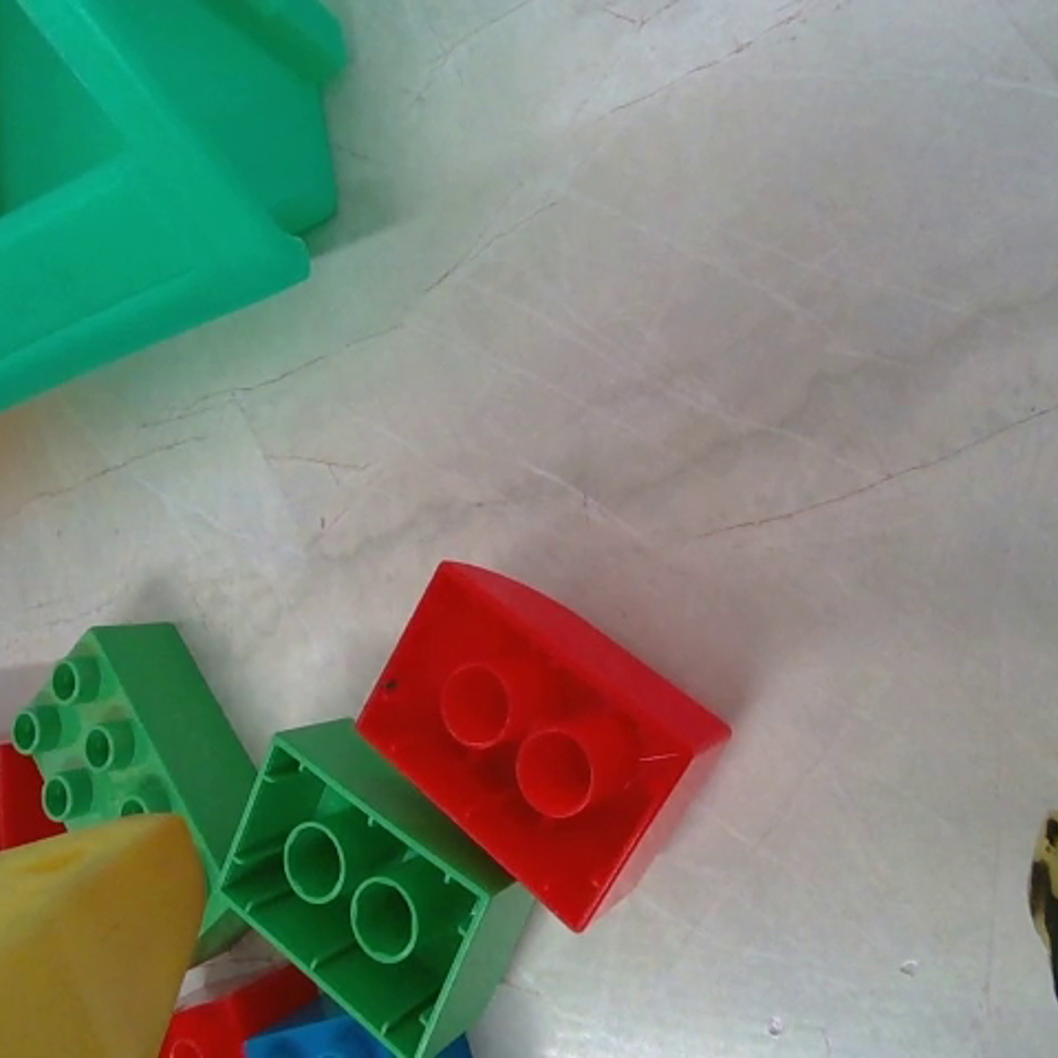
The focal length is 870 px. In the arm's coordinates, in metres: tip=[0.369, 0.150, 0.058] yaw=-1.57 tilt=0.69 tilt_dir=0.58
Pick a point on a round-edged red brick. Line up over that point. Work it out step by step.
Round-edged red brick: at (545, 741)
Spot straight below the gripper: (731, 786)
Gap right in the picture ≈ -0.022 m
Gap up in the picture ≈ 0.008 m
Picture right, in the arm's axes = (cos(yaw), sin(yaw)) = (cos(-1.57), sin(-1.57)) = (0.001, -1.000)
Picture up, in the arm's axes = (-sin(yaw), cos(yaw)) = (1.000, 0.001)
Move = gap right × picture right + gap up × picture up = -0.022 × (0.001, -1.000) + 0.008 × (1.000, 0.001) = (0.008, 0.022) m
Goal = tip + move = (0.369, 0.150) + (0.008, 0.022) = (0.377, 0.172) m
Length of the move = √(0.008² + 0.022²) = 0.023 m
Lined up before moving (within 0.02 m)? 0.023 ≥ 0.02, so no
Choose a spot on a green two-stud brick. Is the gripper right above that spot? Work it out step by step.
Green two-stud brick: at (358, 880)
Spot straight below the gripper: (731, 786)
Gap right in the picture ≈ -0.057 m
Gap up in the picture ≈ -0.016 m
Picture right, in the arm's axes = (cos(yaw), sin(yaw)) = (cos(-1.57), sin(-1.57)) = (0.001, -1.000)
Picture up, in the arm's axes = (-sin(yaw), cos(yaw)) = (1.000, 0.001)
Move = gap right × picture right + gap up × picture up = -0.057 × (0.001, -1.000) + (-0.016) × (1.000, 0.001) = (-0.016, 0.057) m
Goal = tip + move = (0.369, 0.150) + (-0.016, 0.057) = (0.353, 0.207) m
Length of the move = √((-0.016)² + 0.057²) = 0.059 m
Lined up (within 0.02 m)? 0.059 ≥ 0.02, so no
